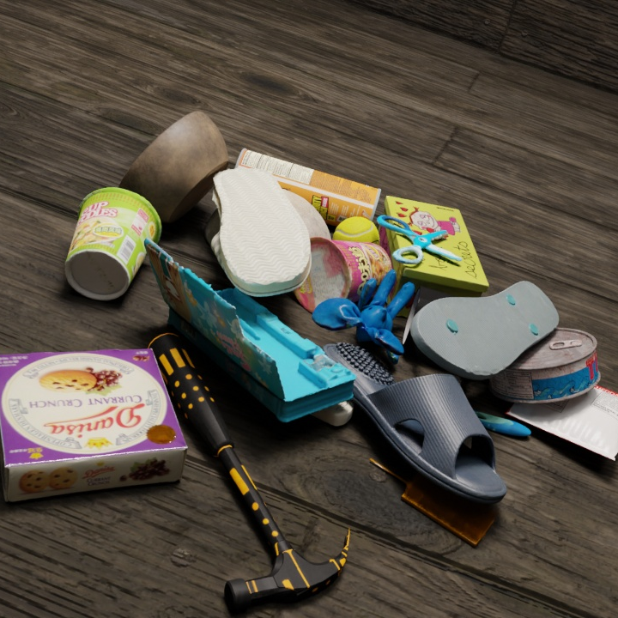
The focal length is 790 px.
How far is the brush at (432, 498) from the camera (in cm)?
75.1
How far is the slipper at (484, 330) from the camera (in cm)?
88.6
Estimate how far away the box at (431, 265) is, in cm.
110.7
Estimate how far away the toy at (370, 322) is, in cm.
92.6
